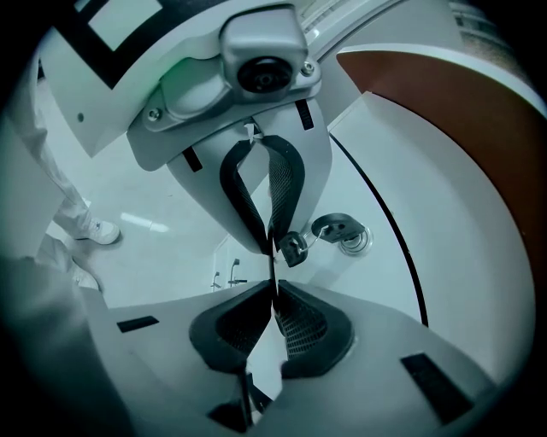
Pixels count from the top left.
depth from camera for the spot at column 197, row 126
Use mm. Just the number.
63

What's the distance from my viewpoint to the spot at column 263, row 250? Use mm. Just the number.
129

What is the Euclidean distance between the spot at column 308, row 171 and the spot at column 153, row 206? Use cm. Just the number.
76.2

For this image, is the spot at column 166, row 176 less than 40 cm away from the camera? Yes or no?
No

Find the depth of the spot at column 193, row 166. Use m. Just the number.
0.079

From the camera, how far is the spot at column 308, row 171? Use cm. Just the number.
10.0

